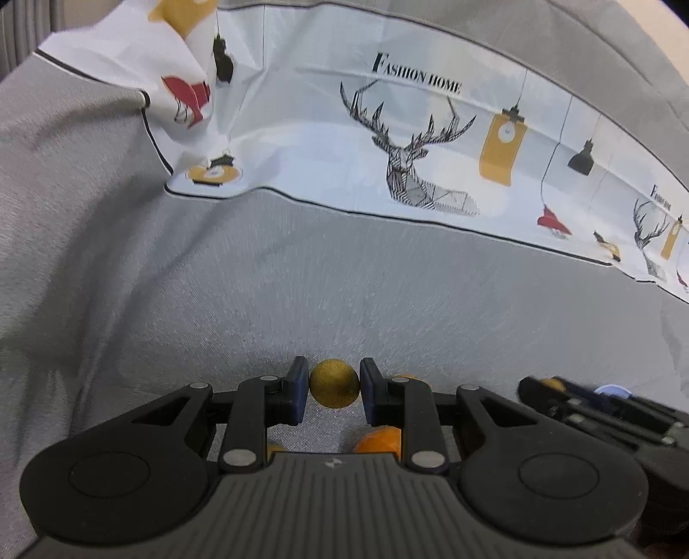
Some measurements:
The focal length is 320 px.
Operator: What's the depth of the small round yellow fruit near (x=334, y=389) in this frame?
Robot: Looks like 13.5 cm.
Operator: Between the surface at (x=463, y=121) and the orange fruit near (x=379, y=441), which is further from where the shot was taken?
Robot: The surface at (x=463, y=121) is the more distant one.
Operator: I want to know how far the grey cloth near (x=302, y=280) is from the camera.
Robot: Looks like 26.5 cm.
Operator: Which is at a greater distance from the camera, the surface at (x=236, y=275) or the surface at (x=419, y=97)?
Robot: The surface at (x=419, y=97) is the farther one.
